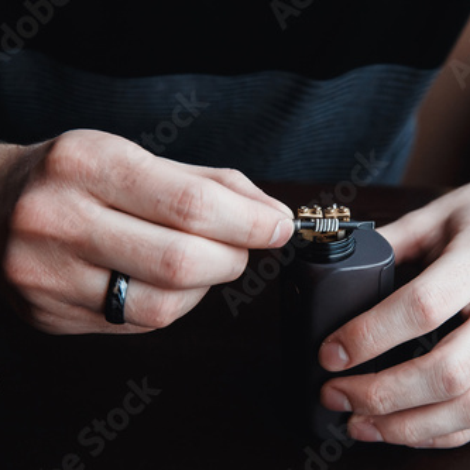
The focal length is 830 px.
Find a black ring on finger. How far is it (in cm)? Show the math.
Position in the image: (116, 298)
Edges: (113, 323), (119, 273)
Apparent size = √((119 − 113)² + (323 − 273)²) = 50 px
Actual size ≈ 2.1 cm
Distance from the camera = focal length × actual size ÷ apparent size = 830 × 2.1 ÷ 50 = 34.9 cm
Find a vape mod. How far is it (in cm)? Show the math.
Position in the image: (328, 301)
Edges: (305, 428), (345, 208)
Apparent size = √((345 − 305)² + (428 − 208)²) = 224 px
Actual size ≈ 9.2 cm
Distance from the camera = focal length × actual size ÷ apparent size = 830 × 9.2 ÷ 224 = 34.1 cm
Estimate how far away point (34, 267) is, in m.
0.343
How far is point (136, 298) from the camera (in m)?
0.340
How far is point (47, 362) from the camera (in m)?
0.394
